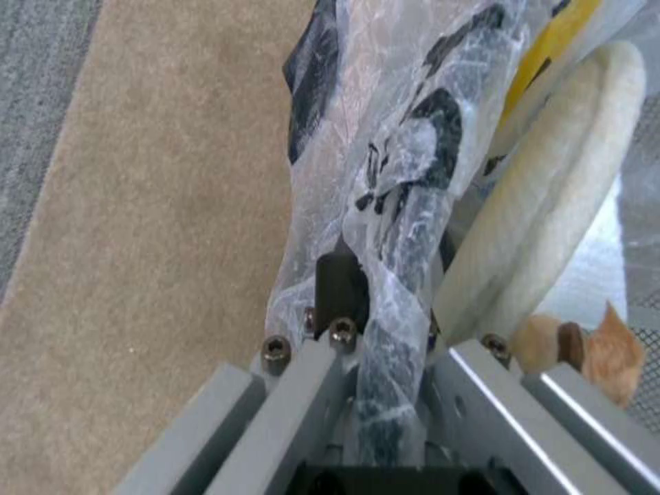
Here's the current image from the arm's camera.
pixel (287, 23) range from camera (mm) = 445
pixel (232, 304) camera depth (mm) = 392
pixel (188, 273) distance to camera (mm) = 394
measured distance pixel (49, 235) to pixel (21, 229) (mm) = 36
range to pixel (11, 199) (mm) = 401
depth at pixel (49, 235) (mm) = 394
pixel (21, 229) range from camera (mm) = 396
